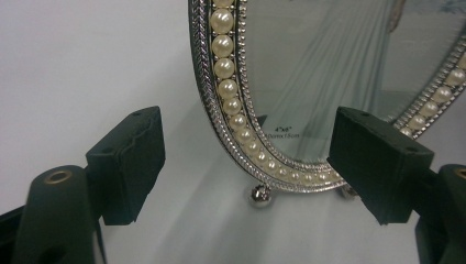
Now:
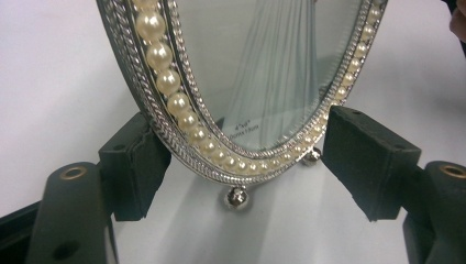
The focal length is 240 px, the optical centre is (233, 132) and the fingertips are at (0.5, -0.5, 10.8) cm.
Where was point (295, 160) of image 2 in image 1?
[330, 184]
